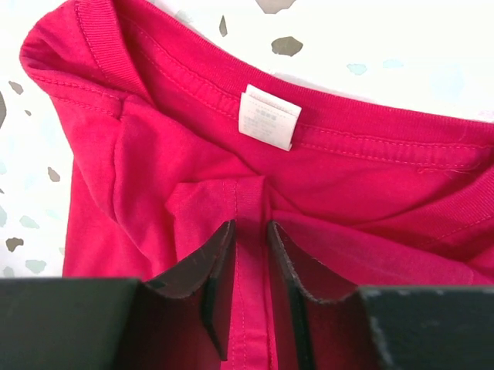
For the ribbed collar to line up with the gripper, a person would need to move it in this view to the left.
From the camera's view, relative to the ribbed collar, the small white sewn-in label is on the left.
